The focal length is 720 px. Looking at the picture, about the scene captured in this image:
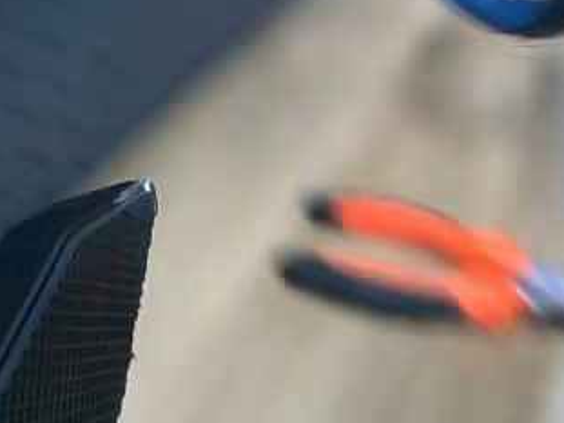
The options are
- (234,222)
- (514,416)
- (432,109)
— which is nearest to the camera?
(514,416)

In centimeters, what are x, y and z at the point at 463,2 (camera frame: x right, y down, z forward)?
(8.9, -10.3, 34.0)

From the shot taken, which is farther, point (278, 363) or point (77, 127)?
point (77, 127)

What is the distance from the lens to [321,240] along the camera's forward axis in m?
0.329

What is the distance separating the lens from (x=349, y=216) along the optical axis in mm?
332

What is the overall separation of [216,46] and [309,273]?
190 millimetres

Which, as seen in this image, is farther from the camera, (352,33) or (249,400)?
(352,33)

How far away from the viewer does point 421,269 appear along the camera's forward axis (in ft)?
1.025

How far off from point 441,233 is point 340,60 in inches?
6.23

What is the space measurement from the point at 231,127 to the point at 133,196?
0.958ft

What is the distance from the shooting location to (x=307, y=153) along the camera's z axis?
1.219 ft

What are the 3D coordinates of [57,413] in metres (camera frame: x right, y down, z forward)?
(-0.022, 0.019, 0.073)

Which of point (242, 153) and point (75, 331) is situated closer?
point (75, 331)

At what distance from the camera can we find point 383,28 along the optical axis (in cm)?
45.9

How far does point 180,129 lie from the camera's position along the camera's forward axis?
38.3cm

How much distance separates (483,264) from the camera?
0.305 metres

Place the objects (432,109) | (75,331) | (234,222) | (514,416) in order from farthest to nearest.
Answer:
(432,109) > (234,222) > (514,416) > (75,331)

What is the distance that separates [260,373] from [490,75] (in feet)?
0.792

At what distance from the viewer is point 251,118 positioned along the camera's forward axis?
39.1 cm

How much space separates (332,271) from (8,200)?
0.473 feet

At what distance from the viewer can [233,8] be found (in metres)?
0.441

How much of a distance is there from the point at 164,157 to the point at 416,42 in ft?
0.602

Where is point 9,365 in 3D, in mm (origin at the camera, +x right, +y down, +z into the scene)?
(-23, 13, 66)
